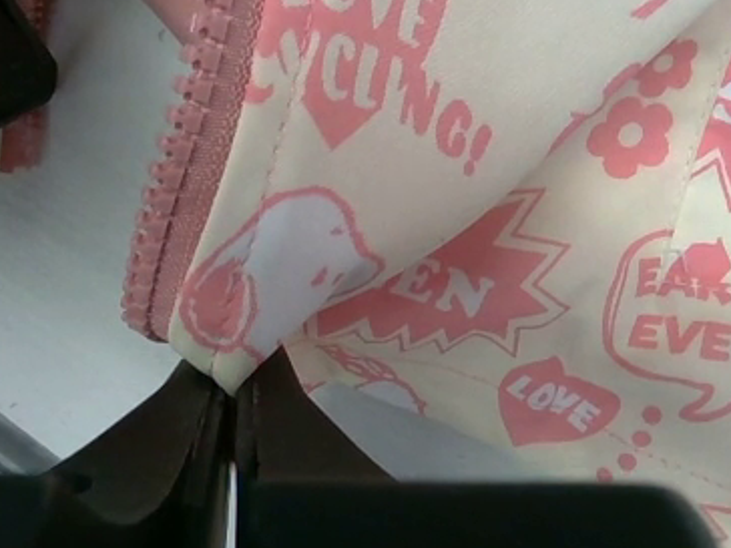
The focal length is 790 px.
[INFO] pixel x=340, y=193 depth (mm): 117
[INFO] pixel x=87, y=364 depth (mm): 233
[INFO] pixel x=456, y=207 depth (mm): 137
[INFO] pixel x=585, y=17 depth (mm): 135
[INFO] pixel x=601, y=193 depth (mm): 168
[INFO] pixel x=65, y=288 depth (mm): 230
